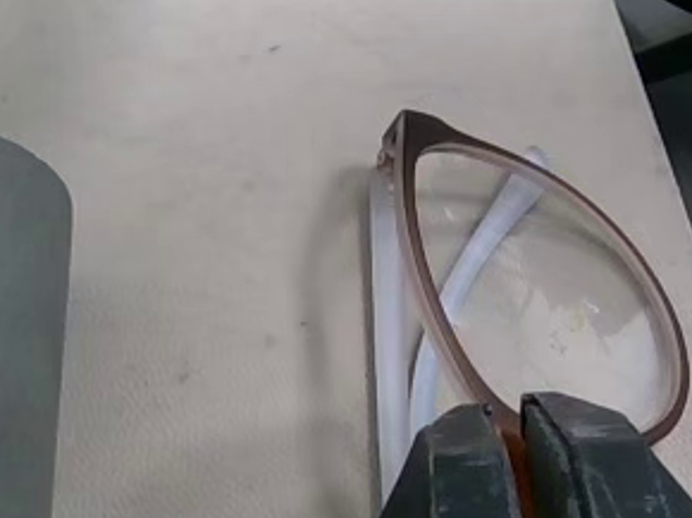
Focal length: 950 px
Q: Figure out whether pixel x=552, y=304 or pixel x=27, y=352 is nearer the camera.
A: pixel x=27, y=352
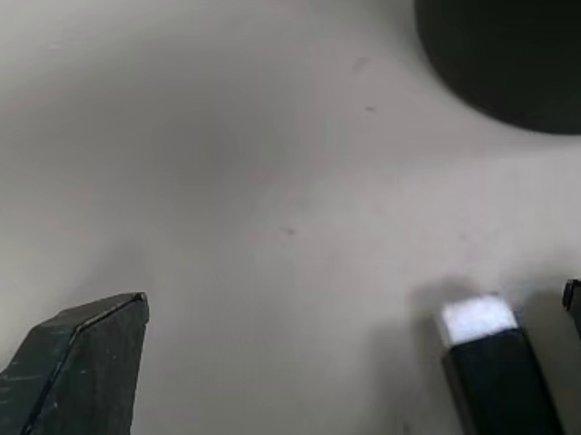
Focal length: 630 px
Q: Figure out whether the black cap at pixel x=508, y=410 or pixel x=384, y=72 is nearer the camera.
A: black cap at pixel x=508, y=410
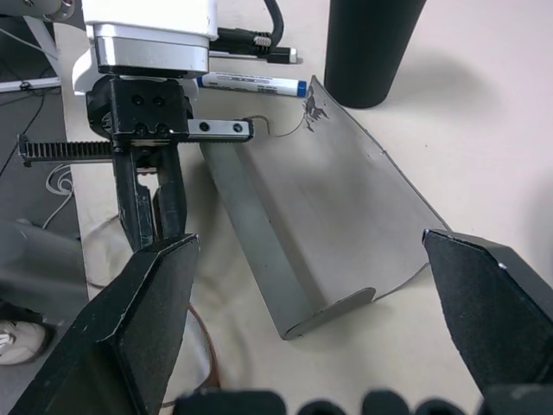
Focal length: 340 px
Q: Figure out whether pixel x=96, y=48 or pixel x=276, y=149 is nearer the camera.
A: pixel x=96, y=48
